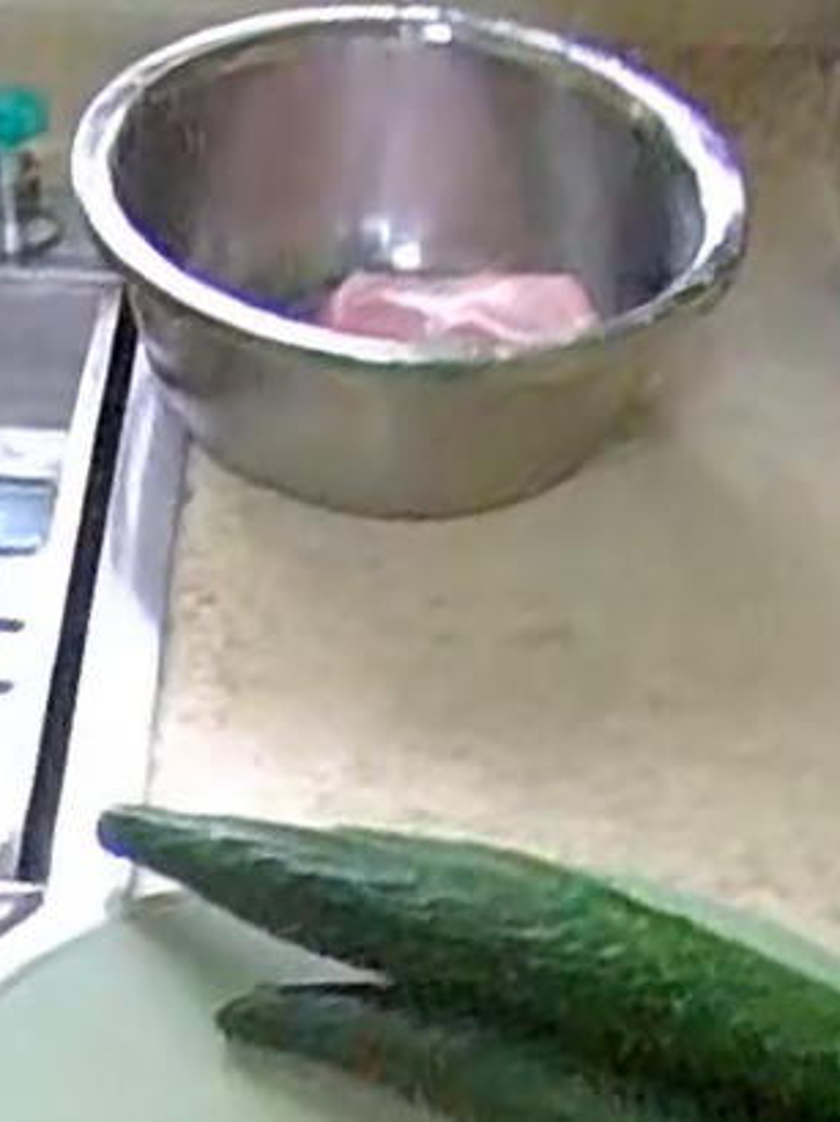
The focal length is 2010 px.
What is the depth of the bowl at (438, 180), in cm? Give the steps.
Opposite edges: (73, 193), (748, 193)
True span ~ 24.4 cm
Span in the image = 748 - 73 = 675 px
Depth = focal length * true span / span in the image = 2010 * 24.4 / 675 = 72.7 cm
